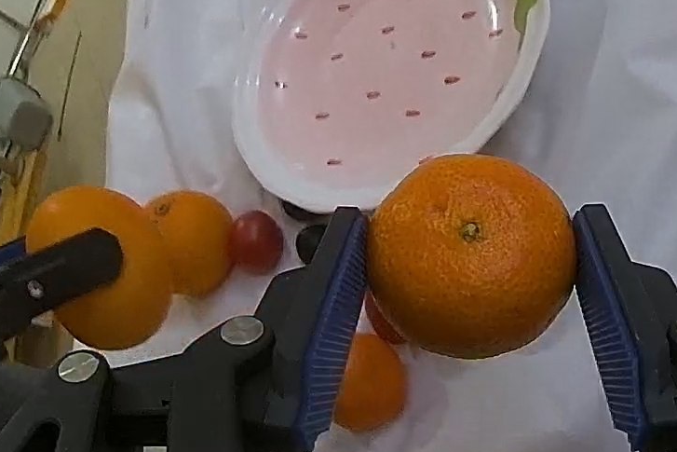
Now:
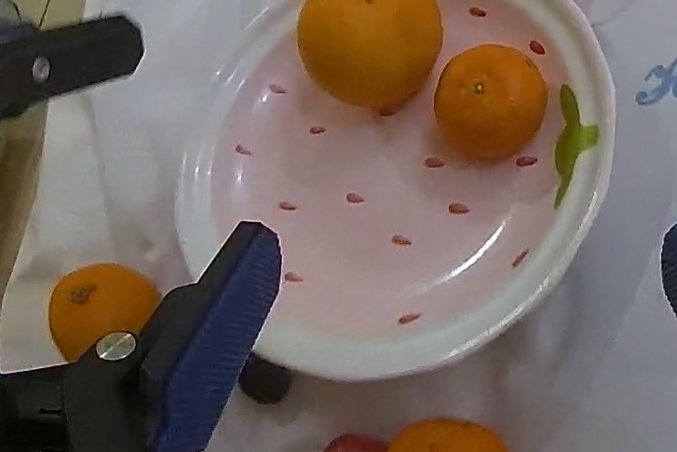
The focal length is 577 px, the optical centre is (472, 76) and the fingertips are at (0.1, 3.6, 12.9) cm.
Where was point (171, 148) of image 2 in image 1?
[224, 101]
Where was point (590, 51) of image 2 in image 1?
out of view
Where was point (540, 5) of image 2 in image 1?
out of view
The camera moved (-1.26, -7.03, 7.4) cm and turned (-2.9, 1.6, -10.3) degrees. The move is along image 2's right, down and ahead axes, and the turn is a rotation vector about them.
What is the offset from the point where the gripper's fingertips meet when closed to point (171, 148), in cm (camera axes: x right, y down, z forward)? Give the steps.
Same point in image 1: (224, 101)
Lens distortion: too large to triangulate
Depth ~ 27.4 cm
Right of the camera ~ -15.9 cm
Down from the camera ~ 3.8 cm
Offset = (right, down, depth) - fingertips = (-15.9, 3.8, 27.4) - (0.1, 3.6, 12.9) = (-16.0, 0.2, 14.5) cm
Is that point where the fingertips would close? no
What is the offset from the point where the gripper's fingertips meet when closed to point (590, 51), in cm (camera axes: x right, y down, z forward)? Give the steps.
Same point in image 1: out of view, so can't triangulate
Depth ~ 22.2 cm
Right of the camera = (x - centre x) * depth / focal length = (590 - 472) * 22.2 / 577 = 4.5 cm
Down from the camera = (y - centre y) * depth / focal length = (51 - 76) * 22.2 / 577 = -1.0 cm
Offset = (right, down, depth) - fingertips = (4.5, -1.0, 22.2) - (0.1, 3.6, 12.9) = (4.4, -4.6, 9.3) cm
Is that point where the fingertips would close? no
